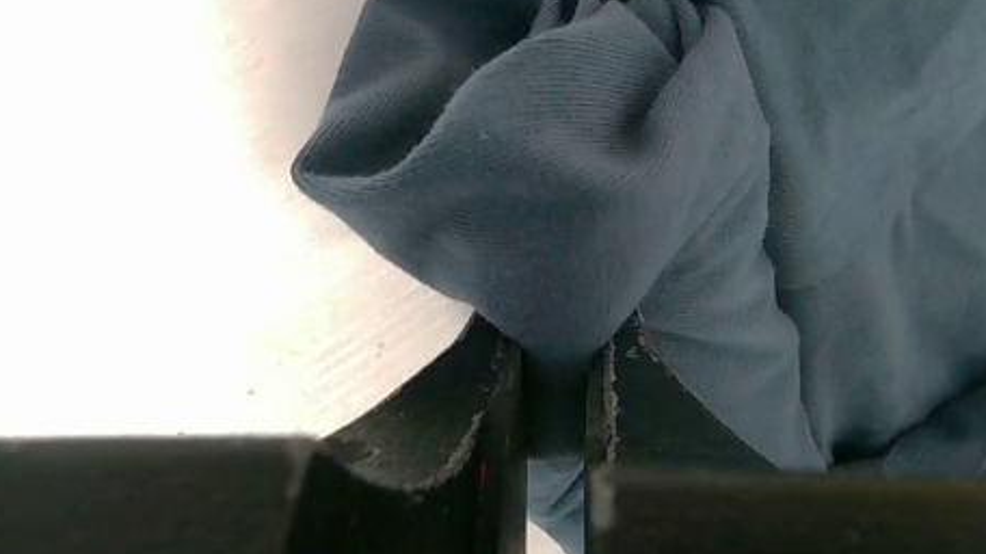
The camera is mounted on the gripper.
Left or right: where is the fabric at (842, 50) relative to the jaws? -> right
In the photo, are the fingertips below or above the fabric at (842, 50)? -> below
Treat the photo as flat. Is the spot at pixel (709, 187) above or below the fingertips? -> above
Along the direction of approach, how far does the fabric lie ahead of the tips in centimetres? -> approx. 4.5 centimeters
